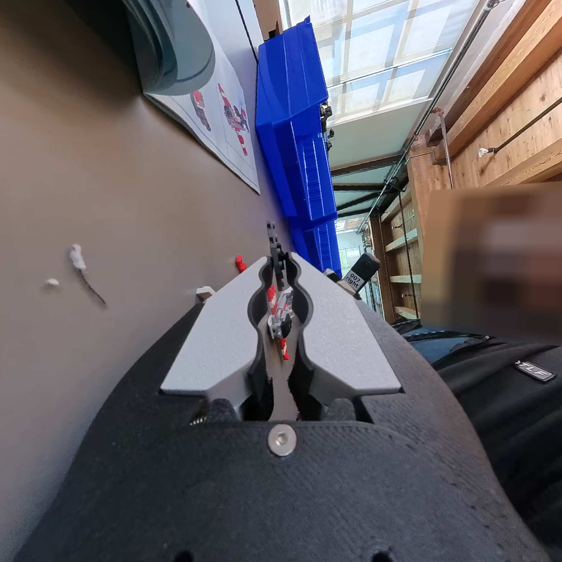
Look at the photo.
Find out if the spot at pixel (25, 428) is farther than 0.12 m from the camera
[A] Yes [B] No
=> [B] No
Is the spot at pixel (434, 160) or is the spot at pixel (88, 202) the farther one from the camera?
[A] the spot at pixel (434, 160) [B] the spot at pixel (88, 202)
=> [A] the spot at pixel (434, 160)
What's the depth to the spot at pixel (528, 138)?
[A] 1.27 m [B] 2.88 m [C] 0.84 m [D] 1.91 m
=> [B] 2.88 m
